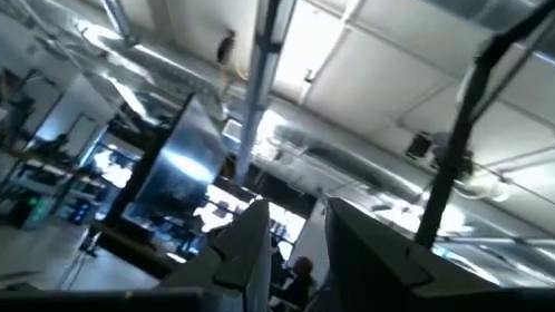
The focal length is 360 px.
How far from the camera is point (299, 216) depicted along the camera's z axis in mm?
5107

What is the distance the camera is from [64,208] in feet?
15.72

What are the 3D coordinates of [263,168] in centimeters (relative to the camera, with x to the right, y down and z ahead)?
(-21.0, 18.4, 528.9)

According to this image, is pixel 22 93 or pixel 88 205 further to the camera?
pixel 88 205

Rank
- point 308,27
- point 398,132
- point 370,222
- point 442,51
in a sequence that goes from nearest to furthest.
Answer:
point 370,222 < point 442,51 < point 308,27 < point 398,132

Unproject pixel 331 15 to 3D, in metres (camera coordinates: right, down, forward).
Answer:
(0.405, -1.064, 2.709)

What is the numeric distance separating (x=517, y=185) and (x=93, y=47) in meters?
5.12

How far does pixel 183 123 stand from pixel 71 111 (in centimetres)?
447.0

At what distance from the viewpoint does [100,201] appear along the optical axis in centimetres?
505.0

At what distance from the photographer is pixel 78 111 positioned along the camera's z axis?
5.03m

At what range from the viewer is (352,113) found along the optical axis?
3791 millimetres

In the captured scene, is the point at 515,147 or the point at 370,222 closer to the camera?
the point at 370,222

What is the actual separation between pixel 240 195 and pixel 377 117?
2.30m

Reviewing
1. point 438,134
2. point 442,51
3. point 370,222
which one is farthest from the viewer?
point 438,134

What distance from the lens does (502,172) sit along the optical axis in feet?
11.37

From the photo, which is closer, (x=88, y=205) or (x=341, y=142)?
(x=341, y=142)

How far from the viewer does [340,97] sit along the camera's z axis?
3638mm

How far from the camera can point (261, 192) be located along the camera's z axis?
5.18 meters

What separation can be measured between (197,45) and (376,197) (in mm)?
2955

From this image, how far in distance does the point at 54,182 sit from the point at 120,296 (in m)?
5.57

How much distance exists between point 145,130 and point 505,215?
485.7cm

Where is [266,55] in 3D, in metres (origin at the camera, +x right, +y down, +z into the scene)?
(-0.081, -0.742, 2.634)

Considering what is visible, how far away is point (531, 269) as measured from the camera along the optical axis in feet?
14.10
